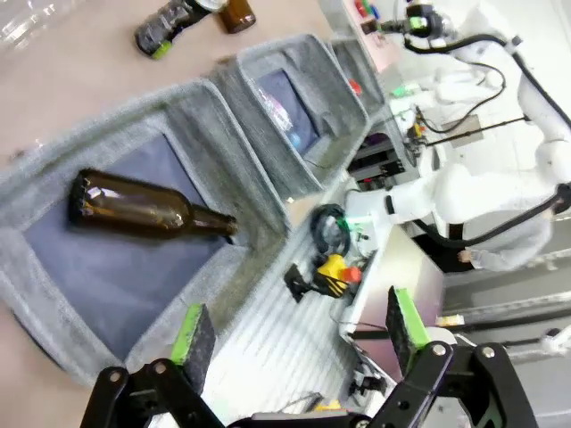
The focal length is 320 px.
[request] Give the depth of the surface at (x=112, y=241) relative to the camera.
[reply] about 28.9 centimeters
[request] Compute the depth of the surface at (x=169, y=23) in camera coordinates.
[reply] about 31.4 centimeters
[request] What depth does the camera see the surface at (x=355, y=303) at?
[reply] about 87.9 centimeters
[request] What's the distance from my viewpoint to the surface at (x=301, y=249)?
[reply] about 78.3 centimeters
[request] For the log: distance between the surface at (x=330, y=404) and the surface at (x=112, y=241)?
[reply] about 64.6 centimeters
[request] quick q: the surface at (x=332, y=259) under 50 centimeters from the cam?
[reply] no
